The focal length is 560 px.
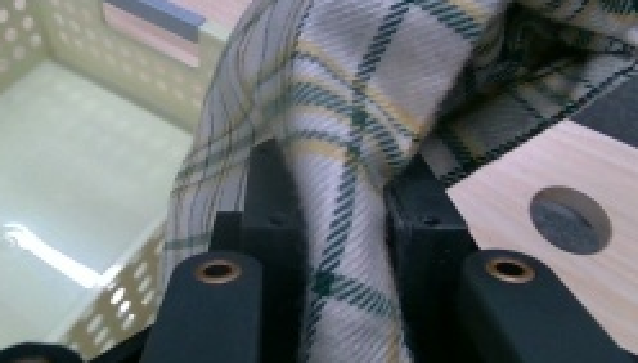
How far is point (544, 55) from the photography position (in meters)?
0.113

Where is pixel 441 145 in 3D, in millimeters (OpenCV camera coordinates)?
(25, -8, 119)

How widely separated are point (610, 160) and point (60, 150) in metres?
0.366

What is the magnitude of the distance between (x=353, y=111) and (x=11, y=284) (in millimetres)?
283

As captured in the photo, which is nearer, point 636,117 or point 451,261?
point 451,261

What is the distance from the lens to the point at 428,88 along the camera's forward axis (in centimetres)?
8.2

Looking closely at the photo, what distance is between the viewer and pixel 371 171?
0.082 m

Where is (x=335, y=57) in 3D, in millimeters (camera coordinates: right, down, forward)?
(2, -18, 82)

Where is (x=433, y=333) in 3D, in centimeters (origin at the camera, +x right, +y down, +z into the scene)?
(1.6, 2.1, 8.1)

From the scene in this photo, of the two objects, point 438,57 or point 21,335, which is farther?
point 21,335

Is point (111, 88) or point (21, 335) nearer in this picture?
point (21, 335)

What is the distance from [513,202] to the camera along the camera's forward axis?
364 millimetres

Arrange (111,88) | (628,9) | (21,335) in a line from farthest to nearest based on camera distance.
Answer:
(111,88) → (21,335) → (628,9)

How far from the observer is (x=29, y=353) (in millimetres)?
60

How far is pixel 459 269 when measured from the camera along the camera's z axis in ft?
0.256

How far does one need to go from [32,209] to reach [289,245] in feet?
0.984

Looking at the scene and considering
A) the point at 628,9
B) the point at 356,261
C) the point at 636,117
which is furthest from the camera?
the point at 636,117

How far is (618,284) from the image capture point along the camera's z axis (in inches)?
13.28

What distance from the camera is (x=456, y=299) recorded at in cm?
7.7

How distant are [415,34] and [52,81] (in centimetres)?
36.9

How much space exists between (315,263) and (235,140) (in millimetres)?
65

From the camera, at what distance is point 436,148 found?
11.9 centimetres

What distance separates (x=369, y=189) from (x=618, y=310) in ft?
0.992
